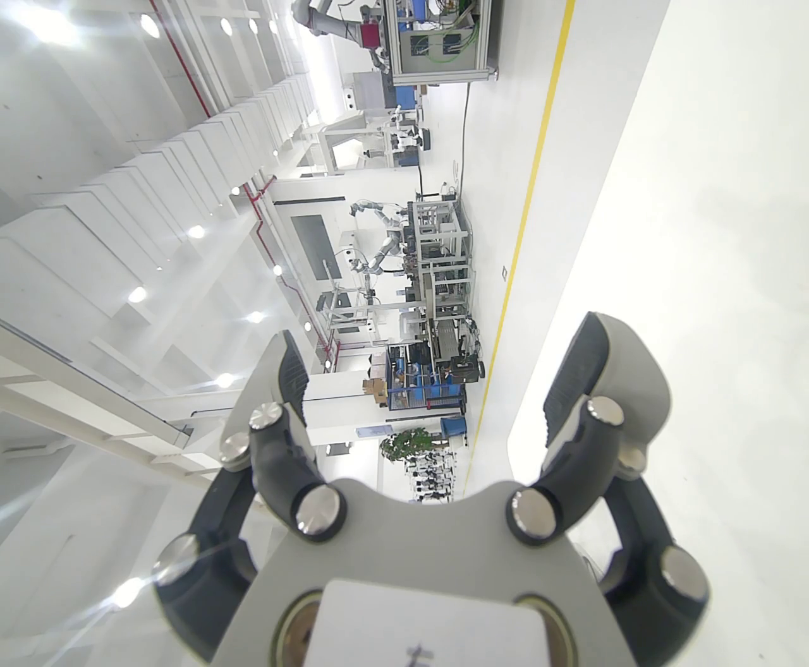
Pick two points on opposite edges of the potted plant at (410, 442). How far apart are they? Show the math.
Physical span ≈ 113.8 cm
Edges: (381, 452), (433, 435)
Apparent span = √((433 - 381)² + (452 - 435)²) = 55 px
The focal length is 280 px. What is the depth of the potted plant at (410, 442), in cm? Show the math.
Depth = focal length · physical span / apparent span = 280 · 113.8 / 55 = 579.3 cm
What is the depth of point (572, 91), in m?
1.439
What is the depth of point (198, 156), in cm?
376.7
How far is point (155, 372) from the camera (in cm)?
412.0
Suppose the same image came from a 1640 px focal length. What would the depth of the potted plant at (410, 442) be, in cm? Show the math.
Depth = focal length · physical span / apparent span = 1640 · 113.8 / 55 = 3393.3 cm
